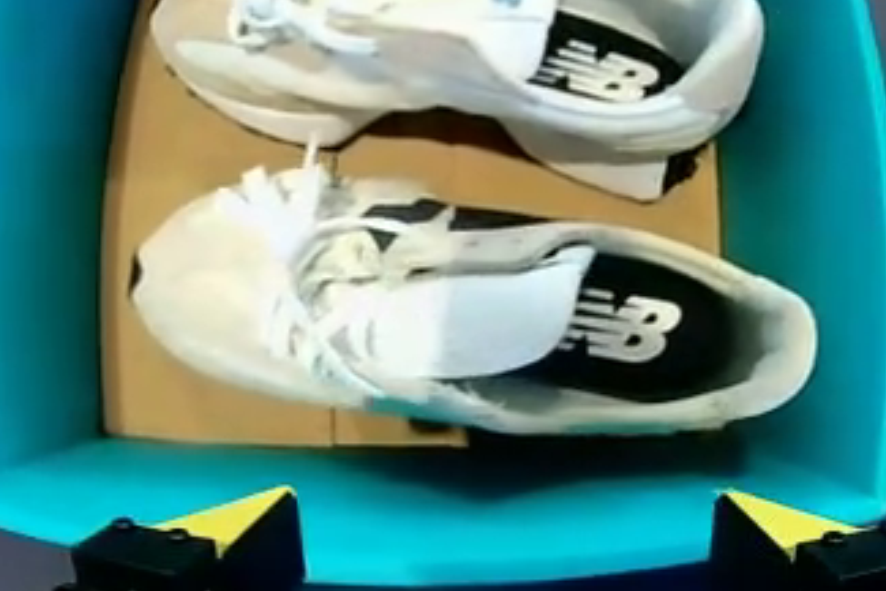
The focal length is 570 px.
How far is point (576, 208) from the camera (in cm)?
29.5
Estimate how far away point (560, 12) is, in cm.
25.5
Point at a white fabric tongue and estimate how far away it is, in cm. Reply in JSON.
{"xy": [456, 322], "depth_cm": 17.6}
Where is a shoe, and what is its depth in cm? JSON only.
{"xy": [396, 4], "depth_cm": 20.1}
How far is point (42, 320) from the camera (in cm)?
21.3
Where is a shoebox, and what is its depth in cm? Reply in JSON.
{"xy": [178, 151], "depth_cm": 27.5}
